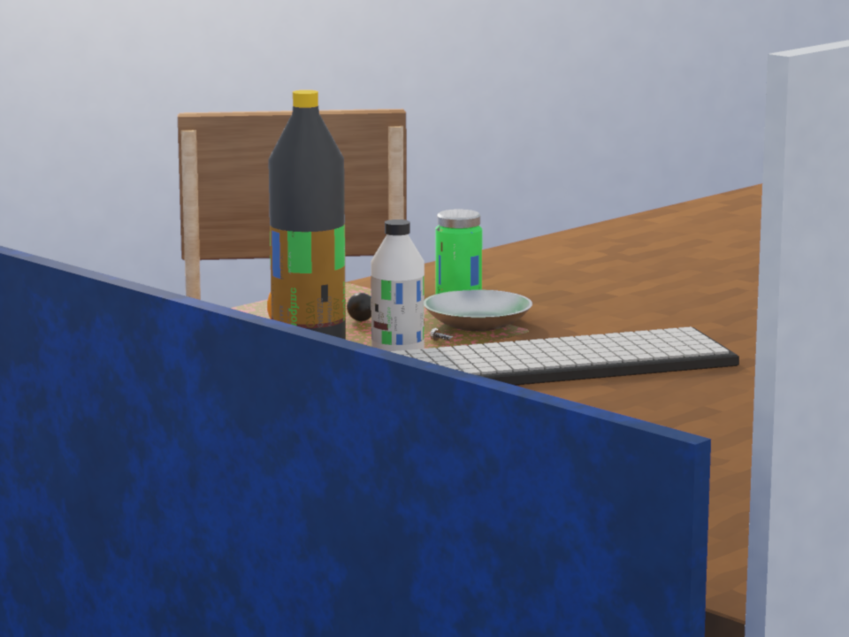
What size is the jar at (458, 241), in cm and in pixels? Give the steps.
Real size ~ 10.2 cm
Edges: (458, 210), (458, 289)
Size in the image = 289 - 210 = 79 px
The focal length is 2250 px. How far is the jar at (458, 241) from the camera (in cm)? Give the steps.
Distance = focal length * real size / size in the image = 2250 * 10.2 / 79 = 290.5 cm
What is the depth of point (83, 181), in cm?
552.3
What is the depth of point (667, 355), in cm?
260.8
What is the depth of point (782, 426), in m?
1.815
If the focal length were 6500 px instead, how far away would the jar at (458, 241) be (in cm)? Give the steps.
Distance = focal length * real size / size in the image = 6500 * 10.2 / 79 = 839.2 cm
